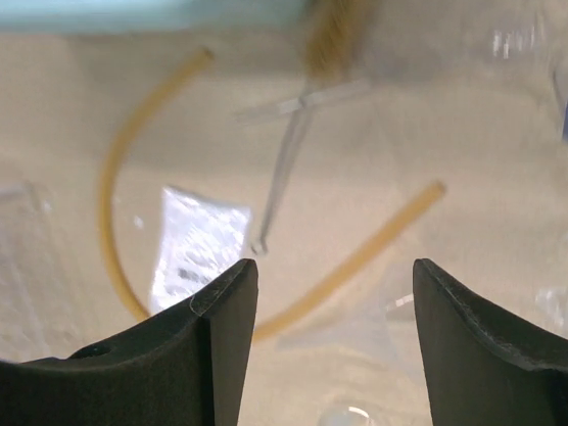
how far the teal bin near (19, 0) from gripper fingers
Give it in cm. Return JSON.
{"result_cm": 11.8}
